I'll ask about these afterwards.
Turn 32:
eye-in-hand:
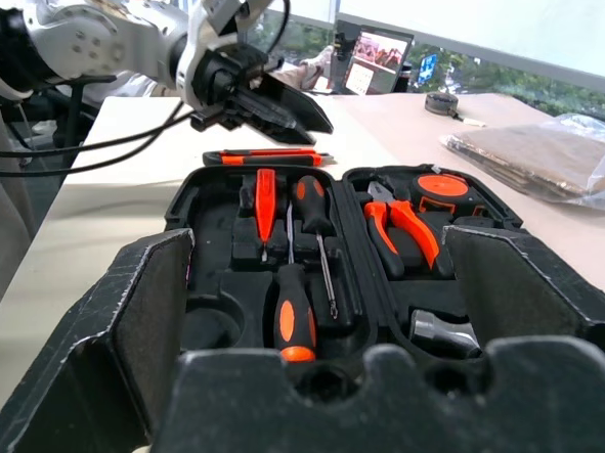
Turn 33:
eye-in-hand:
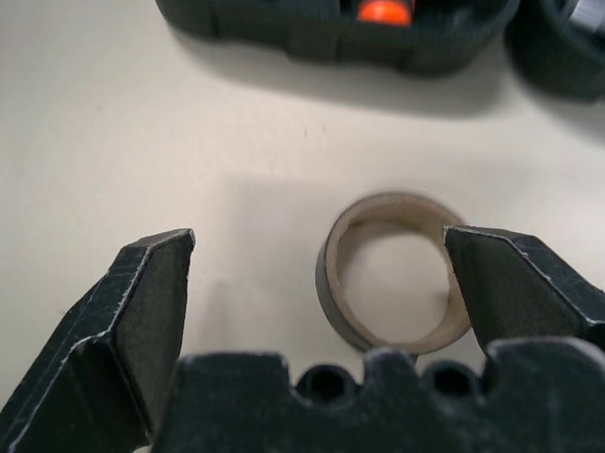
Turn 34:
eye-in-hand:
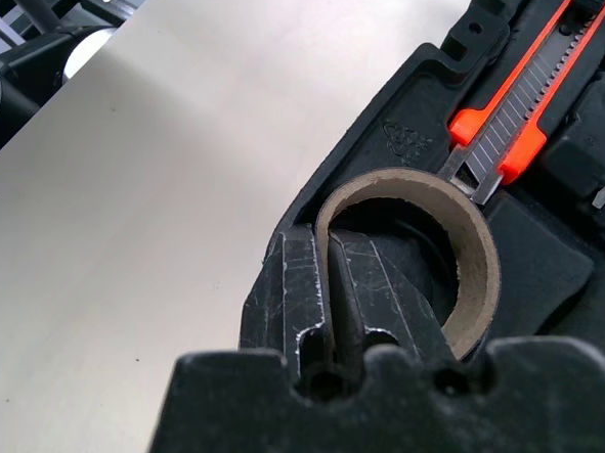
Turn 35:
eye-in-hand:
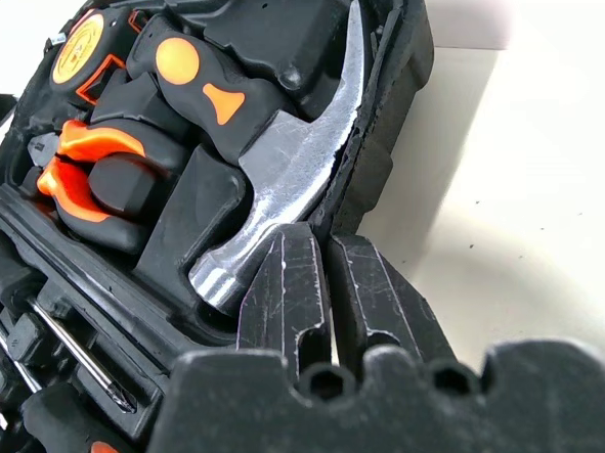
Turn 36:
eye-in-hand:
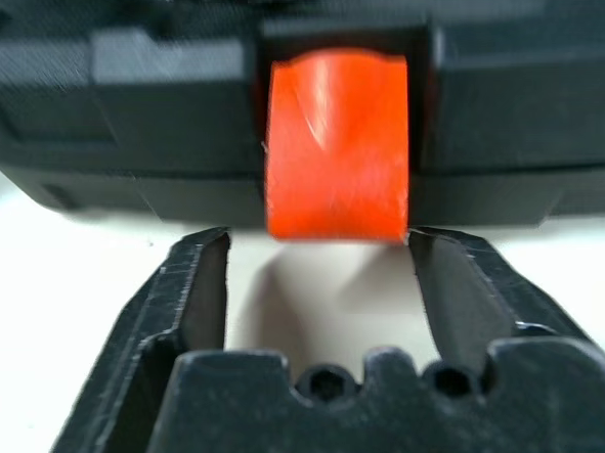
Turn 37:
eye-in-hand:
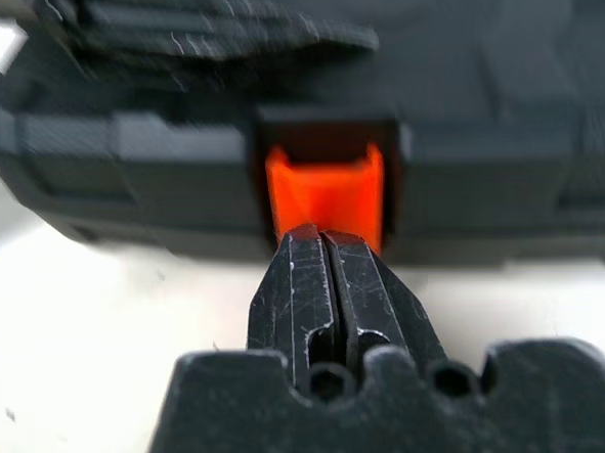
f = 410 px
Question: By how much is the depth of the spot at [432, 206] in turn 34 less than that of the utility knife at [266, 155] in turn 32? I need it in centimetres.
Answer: 34.7

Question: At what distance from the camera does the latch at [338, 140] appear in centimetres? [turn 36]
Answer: 7.7

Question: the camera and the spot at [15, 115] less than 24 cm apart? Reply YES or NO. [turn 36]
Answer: YES.

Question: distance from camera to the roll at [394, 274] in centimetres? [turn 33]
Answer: 13.0

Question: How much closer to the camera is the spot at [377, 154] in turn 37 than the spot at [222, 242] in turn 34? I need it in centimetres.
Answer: 2.6

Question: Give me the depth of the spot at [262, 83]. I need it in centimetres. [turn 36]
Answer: 8.4

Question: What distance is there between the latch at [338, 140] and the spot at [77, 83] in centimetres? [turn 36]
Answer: 6.1

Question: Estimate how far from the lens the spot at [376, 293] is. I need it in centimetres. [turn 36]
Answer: 10.9

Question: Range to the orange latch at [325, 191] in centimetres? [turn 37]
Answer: 10.2

